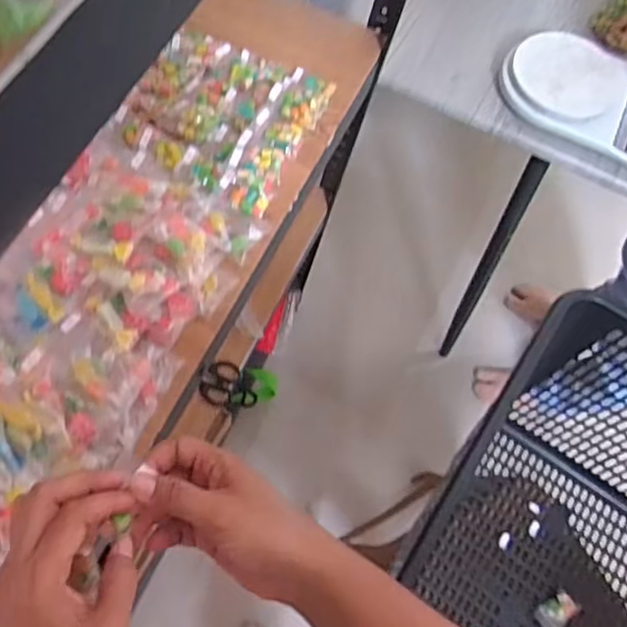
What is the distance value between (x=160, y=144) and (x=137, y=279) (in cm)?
16.1

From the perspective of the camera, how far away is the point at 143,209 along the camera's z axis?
1.854ft

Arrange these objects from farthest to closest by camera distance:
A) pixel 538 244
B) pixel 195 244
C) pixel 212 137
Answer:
pixel 538 244 > pixel 212 137 > pixel 195 244

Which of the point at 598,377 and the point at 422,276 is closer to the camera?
the point at 598,377

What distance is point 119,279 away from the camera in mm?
533

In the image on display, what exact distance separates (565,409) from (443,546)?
9.47 inches

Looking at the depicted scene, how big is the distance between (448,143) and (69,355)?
1359 millimetres

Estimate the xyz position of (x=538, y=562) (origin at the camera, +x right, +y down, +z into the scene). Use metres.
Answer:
(0.287, 0.322, 0.880)

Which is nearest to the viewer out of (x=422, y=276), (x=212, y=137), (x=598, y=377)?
(x=212, y=137)

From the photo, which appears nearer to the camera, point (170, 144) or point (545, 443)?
point (170, 144)

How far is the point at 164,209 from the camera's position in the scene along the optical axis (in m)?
0.575

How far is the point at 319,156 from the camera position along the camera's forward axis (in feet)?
2.149

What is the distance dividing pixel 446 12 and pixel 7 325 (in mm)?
702

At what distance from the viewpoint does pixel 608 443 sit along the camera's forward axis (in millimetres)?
864

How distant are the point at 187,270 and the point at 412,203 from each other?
1.030 meters

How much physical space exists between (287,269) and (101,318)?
1.542 ft

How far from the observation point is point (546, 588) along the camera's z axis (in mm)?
869

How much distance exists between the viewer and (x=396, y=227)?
1.499 m

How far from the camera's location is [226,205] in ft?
1.986

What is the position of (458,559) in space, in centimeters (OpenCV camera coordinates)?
(18.6, 32.4, 87.9)

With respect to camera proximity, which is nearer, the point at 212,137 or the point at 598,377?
the point at 212,137

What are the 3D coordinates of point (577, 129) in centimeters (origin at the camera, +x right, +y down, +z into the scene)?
(30.6, -22.0, 77.2)

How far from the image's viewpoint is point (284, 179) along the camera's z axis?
0.627 metres
